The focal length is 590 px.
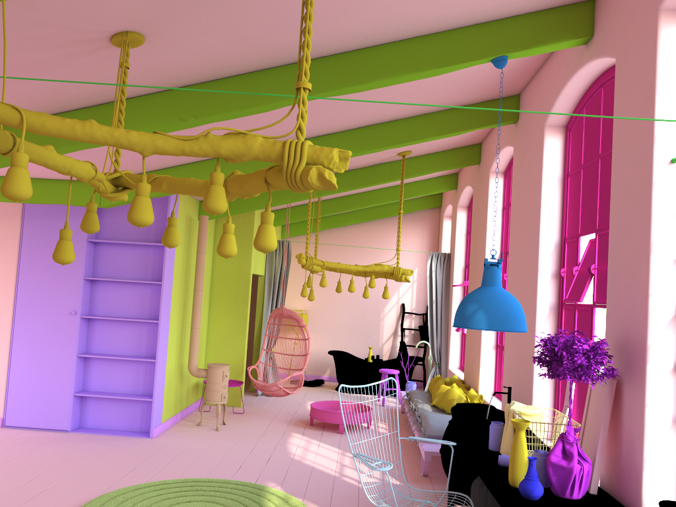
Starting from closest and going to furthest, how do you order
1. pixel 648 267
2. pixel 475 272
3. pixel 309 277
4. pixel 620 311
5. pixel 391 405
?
pixel 648 267, pixel 620 311, pixel 475 272, pixel 309 277, pixel 391 405

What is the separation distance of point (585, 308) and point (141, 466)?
451 cm

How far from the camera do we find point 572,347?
345 cm

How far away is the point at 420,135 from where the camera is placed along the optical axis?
20.6 ft

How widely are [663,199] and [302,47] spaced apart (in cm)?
217

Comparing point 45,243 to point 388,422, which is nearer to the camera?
point 45,243

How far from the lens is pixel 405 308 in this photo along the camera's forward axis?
40.4ft

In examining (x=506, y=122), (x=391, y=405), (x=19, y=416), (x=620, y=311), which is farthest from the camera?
(x=391, y=405)

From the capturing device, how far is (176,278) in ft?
24.9

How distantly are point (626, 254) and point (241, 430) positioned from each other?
5.64m

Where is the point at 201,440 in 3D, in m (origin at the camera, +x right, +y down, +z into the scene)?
(-1.66, 2.18, 7.08)

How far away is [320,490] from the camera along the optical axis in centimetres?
558

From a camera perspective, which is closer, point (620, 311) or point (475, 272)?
point (620, 311)

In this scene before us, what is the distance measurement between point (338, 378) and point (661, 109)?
344 inches

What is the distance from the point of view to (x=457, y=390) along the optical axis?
7375mm

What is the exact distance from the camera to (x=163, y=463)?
610 cm

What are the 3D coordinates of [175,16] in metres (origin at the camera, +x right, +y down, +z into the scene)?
(-0.93, -1.40, 3.35)

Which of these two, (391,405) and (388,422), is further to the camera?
(391,405)

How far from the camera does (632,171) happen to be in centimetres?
348

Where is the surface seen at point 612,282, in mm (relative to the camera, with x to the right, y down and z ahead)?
(1714, 137, 3659)

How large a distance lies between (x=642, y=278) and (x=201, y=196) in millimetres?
2484

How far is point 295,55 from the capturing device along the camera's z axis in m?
4.18

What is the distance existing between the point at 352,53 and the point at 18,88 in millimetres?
2278
